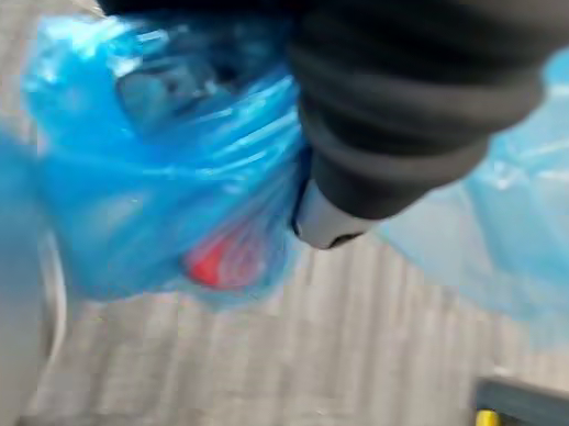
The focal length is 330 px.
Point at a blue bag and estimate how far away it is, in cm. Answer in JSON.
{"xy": [130, 156], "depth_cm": 8.2}
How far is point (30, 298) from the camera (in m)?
0.15
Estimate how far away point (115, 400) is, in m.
0.53
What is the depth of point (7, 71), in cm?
51.6
